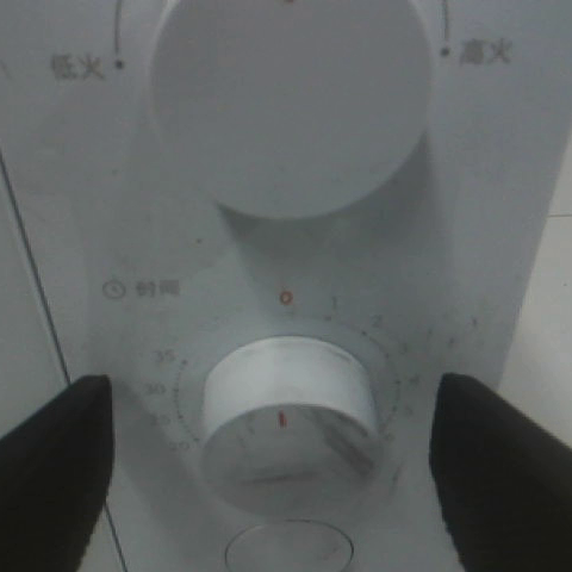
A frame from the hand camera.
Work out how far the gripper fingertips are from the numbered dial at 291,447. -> approximately 8mm
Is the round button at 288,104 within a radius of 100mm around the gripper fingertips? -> yes
